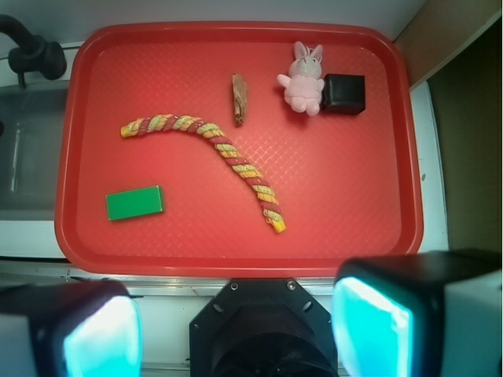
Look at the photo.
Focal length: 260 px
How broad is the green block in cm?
Roughly 2.8 cm.
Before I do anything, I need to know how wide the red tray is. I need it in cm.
Somewhere near 39.5 cm.
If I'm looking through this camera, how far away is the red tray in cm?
Roughly 27.9 cm from the viewpoint.
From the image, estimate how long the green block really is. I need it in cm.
Roughly 6.2 cm.
